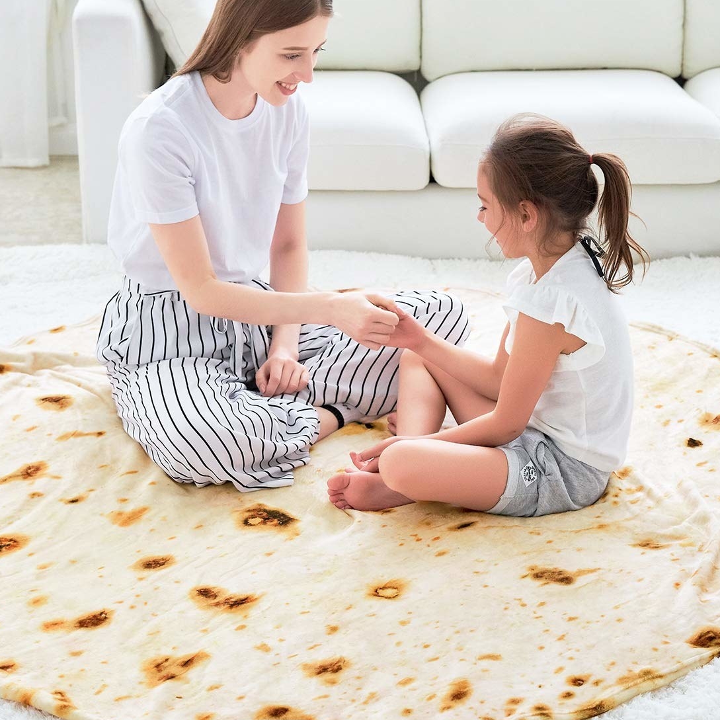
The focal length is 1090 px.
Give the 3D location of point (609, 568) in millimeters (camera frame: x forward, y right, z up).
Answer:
(1519, 346, -289)

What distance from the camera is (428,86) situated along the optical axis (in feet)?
9.94

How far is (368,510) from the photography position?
166 centimetres

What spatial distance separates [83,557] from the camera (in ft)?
5.10

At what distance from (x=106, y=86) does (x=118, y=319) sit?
0.94 metres

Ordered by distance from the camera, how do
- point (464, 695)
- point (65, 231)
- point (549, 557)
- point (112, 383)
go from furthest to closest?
point (65, 231) → point (112, 383) → point (549, 557) → point (464, 695)

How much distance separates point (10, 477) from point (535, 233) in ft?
2.97

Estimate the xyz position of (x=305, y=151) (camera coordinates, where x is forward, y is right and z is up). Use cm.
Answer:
(189, -9, 36)

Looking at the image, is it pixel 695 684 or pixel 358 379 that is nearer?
pixel 695 684

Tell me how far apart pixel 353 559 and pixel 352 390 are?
42 centimetres

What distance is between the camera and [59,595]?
58.1 inches

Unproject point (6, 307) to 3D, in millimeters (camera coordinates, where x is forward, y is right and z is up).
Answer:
(2429, -796, 118)

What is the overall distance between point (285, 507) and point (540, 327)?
481 mm

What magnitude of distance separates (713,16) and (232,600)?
2.28 m

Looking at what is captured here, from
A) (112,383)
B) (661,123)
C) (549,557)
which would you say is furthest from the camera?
(661,123)

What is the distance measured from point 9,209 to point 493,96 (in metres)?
1.47

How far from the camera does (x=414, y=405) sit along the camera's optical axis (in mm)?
1777

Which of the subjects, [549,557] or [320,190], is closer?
[549,557]

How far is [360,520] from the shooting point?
1.64m

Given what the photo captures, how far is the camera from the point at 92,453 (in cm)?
179

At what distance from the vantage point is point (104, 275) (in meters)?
2.61

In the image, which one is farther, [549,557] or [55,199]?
[55,199]

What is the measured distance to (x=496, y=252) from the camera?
2749mm
